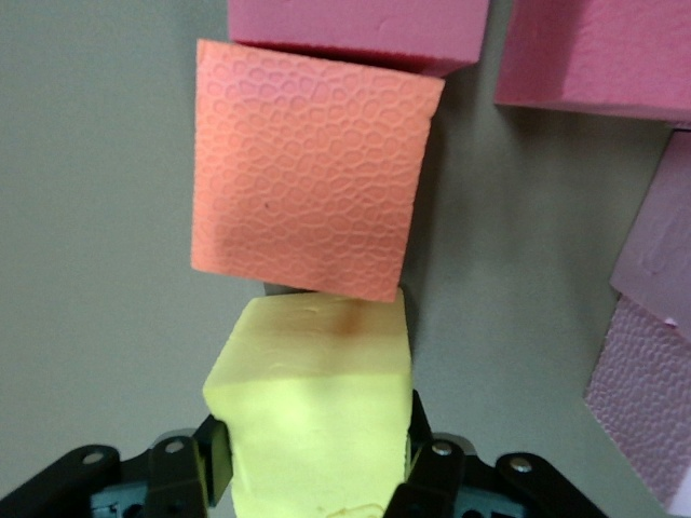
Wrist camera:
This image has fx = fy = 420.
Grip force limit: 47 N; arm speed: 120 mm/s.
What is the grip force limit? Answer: The grip force limit is 47 N.
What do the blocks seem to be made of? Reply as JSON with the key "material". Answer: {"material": "foam"}
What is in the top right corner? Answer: a pink foam block
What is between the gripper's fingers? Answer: a yellow block
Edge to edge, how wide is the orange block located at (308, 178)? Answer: 5.7 centimetres
